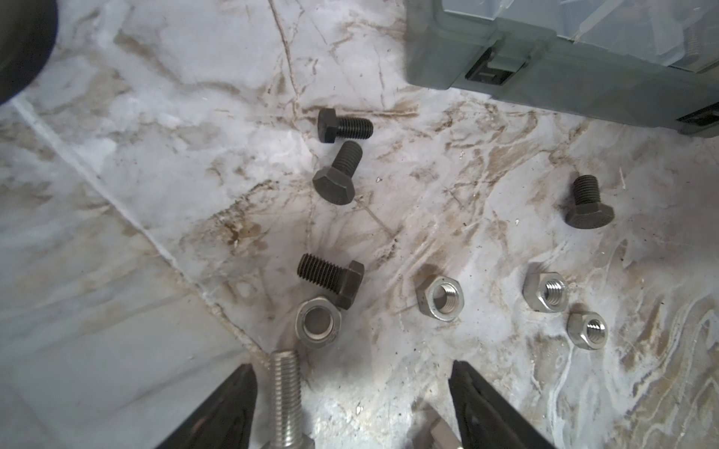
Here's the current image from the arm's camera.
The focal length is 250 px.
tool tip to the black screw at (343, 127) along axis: 9.5 cm
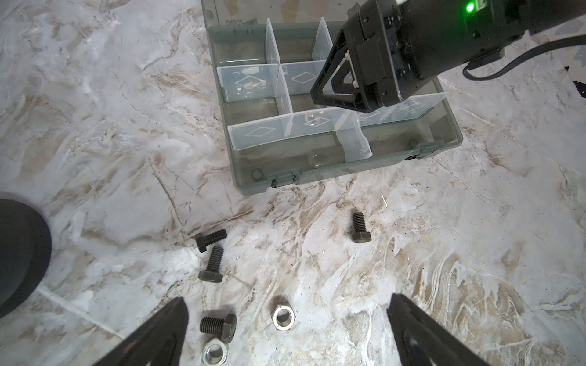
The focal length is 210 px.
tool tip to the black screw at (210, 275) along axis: 8.8 cm
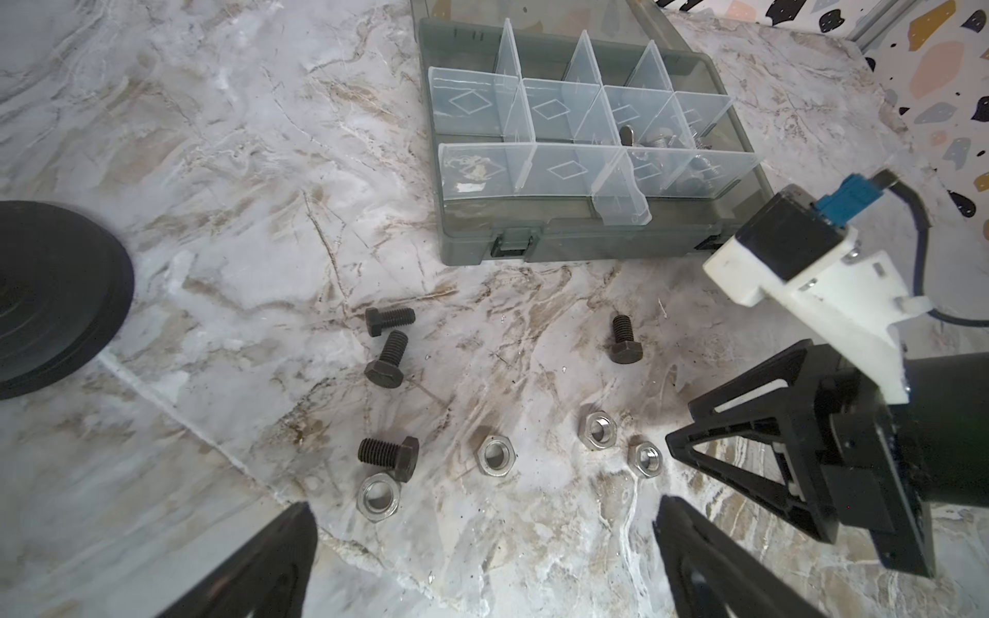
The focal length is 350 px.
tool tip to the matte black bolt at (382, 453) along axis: 9.0 cm
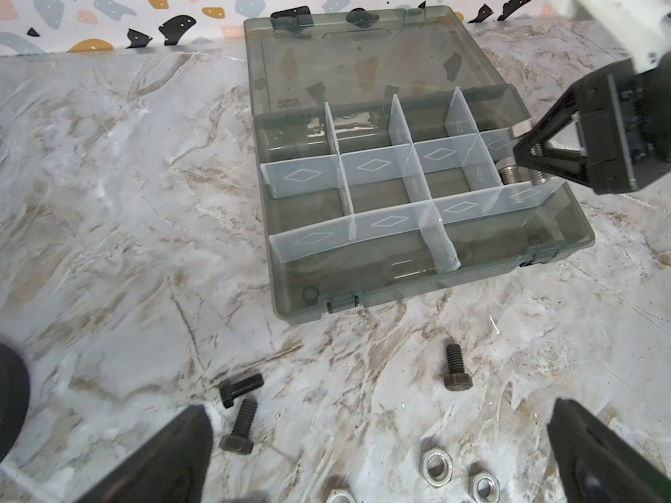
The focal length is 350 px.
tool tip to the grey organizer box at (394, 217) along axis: 22.9 cm
